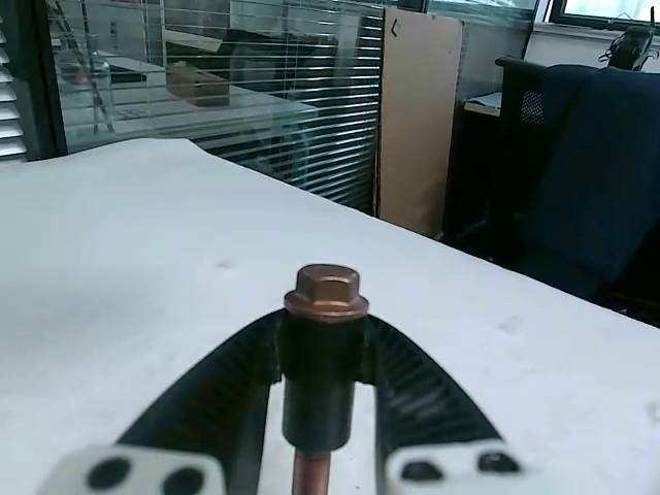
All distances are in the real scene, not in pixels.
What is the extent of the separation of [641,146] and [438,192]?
3.839 ft

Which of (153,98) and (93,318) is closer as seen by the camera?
(93,318)

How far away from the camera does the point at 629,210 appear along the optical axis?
465 mm

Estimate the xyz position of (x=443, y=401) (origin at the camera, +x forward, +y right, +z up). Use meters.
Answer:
(0.097, 0.022, -0.032)

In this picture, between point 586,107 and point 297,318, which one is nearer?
point 297,318

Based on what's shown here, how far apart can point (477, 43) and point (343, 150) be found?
68.3cm

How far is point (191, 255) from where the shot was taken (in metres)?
0.43

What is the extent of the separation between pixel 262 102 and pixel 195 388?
989mm

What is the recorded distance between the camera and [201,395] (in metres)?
0.10

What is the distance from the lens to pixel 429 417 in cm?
9.3

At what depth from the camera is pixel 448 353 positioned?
0.34 meters

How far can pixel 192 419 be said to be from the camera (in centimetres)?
9.0

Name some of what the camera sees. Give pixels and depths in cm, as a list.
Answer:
- sleeved bolt (322, 360): 12.6 cm

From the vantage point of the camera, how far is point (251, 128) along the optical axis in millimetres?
1015

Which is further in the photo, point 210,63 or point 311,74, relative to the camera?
point 311,74

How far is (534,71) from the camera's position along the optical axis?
559 millimetres

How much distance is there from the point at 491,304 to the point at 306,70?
2.779 ft

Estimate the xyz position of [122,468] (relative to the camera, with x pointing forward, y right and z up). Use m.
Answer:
(0.076, -0.036, -0.036)
